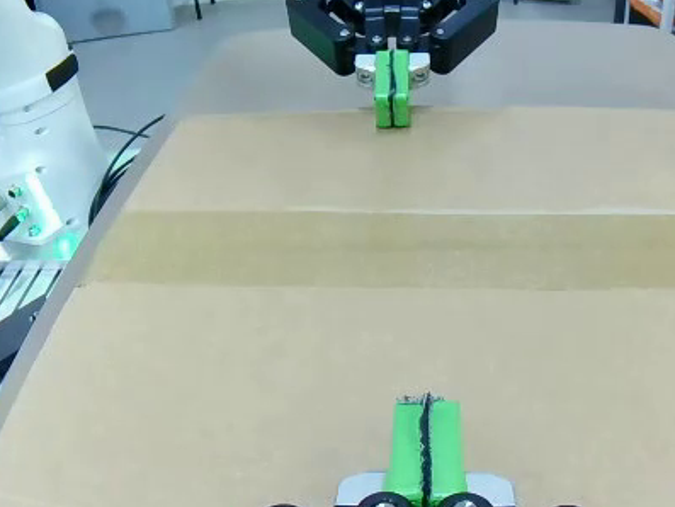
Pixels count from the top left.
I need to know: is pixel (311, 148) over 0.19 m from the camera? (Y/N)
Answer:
Y
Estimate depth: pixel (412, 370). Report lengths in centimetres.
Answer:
I'd say 18.5 cm.
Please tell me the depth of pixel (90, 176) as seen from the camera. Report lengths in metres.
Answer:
About 0.698 m from the camera.
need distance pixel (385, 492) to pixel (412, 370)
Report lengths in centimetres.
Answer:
Looks like 8.0 cm.
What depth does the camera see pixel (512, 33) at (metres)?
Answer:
Maybe 0.696 m.
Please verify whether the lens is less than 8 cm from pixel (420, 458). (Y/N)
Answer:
N
